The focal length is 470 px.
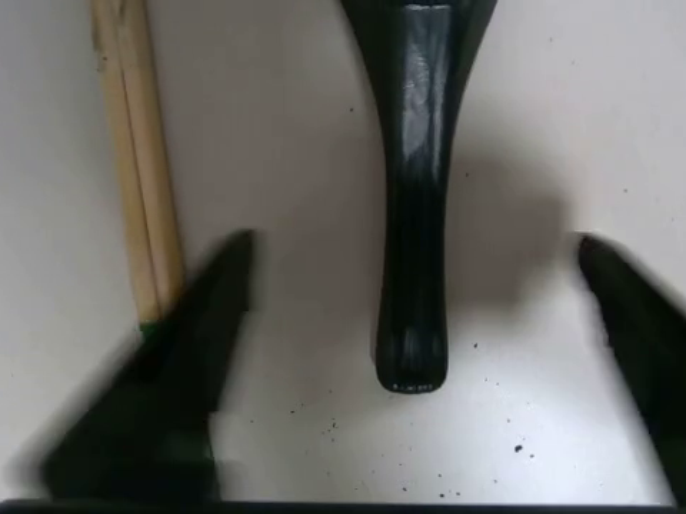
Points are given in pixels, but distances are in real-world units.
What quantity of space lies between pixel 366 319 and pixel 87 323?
8.1cm

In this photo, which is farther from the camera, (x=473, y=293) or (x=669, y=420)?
(x=473, y=293)

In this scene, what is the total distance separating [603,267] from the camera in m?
0.106

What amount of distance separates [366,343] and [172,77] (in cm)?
9.2

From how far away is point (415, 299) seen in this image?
0.121m

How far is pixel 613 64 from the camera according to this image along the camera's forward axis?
12.4cm

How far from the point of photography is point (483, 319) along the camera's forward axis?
13.5 centimetres

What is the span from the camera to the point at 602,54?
12.4cm

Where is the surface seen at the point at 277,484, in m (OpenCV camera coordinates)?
(-0.020, 0.070, 0.145)

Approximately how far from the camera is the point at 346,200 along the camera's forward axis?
133 mm

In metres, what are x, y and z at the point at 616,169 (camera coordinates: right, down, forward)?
(0.079, -0.025, 0.127)

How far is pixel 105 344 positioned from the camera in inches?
5.57

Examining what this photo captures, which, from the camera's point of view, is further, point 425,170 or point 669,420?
point 425,170

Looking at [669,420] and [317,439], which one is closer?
[669,420]

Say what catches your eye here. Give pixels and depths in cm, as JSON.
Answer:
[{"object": "black spoon", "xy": [415, 170], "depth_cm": 11.4}]

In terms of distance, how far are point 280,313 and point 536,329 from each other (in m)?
0.076

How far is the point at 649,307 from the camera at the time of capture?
0.092 metres

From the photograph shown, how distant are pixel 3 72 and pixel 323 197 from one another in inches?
3.68
